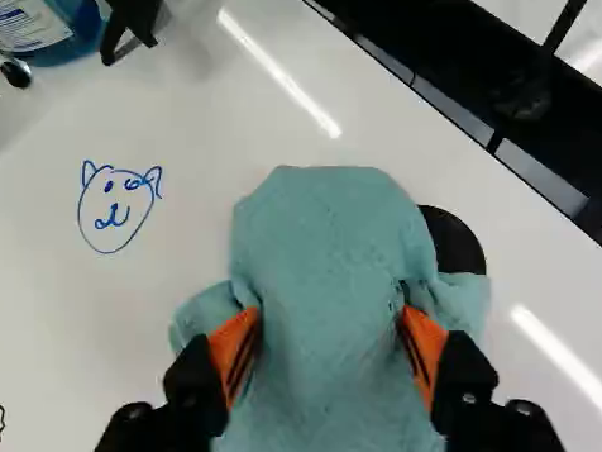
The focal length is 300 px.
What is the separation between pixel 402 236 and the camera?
0.180 meters

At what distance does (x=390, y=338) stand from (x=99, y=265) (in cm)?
23.9

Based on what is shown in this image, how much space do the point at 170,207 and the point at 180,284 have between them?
66 mm

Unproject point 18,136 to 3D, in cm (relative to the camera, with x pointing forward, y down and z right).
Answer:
(32.7, -8.6, -27.6)

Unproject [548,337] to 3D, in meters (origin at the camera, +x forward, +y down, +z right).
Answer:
(0.170, 0.070, 0.156)

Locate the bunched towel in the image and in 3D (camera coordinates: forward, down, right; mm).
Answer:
(330, 243), at (182, 11, 18)

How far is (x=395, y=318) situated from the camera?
0.166 meters

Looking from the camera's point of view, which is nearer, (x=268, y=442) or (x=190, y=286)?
(x=268, y=442)

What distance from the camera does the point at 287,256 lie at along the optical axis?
0.187 meters

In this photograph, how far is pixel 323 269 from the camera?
0.584ft

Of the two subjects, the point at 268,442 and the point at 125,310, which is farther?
the point at 125,310

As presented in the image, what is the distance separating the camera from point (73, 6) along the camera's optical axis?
312mm

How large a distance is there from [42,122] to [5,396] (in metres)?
0.251

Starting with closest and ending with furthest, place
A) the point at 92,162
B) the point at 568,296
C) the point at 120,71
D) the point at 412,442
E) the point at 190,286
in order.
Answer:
the point at 412,442
the point at 568,296
the point at 190,286
the point at 92,162
the point at 120,71

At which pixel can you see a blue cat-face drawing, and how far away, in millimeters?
(116, 210), 273 millimeters

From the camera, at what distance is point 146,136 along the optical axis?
0.291 metres

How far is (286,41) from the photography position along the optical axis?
289 millimetres

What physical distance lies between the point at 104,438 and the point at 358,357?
0.118 m

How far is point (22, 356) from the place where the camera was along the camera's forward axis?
0.821 ft
